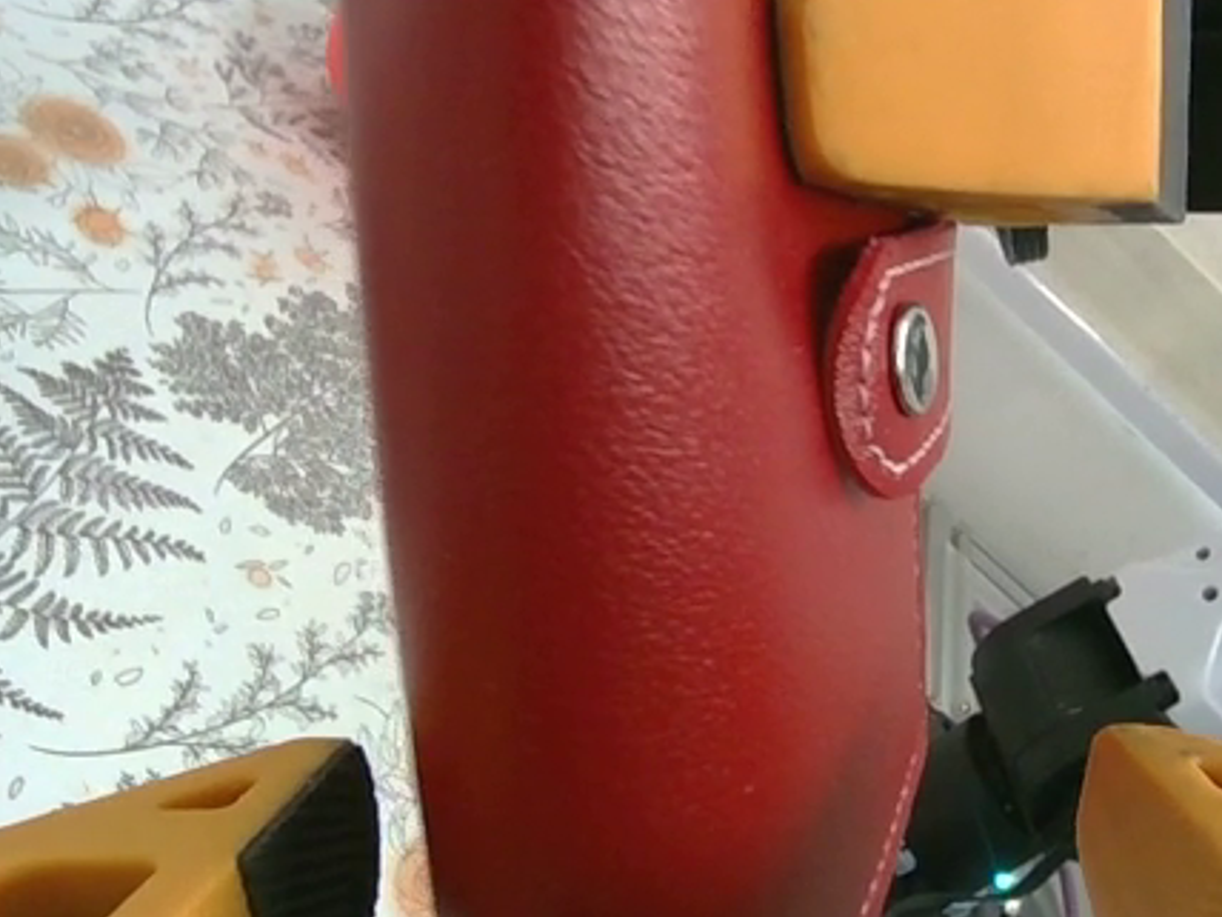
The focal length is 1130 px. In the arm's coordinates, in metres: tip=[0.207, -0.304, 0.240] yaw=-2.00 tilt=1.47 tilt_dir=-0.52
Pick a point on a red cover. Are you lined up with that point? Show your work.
Red cover: at (660, 609)
Going straight down, the gripper lands at: (724, 787)
Offset right in the picture ≈ -0.023 m
Offset up in the picture ≈ -0.009 m (as if seen from straight overhead; perspective puts the point's pixel above the landing spot)
Picture right, in the arm's axes = (cos(yaw), sin(yaw)) = (cos(-2.00), sin(-2.00)) = (-0.416, -0.909)
Picture up, in the arm's axes = (-sin(yaw), cos(yaw)) = (0.909, -0.416)
Move = offset right · picture right + offset up · picture up = -0.023 · (-0.416, -0.909) + (-0.009) · (0.909, -0.416) = (0.001, 0.025) m
Goal = tip + move = (0.207, -0.304) + (0.001, 0.025) = (0.208, -0.279) m
Length of the move = √(0.001² + 0.025²) = 0.025 m
Lined up (within 0.02 m)? 0.025 ≥ 0.02, so no
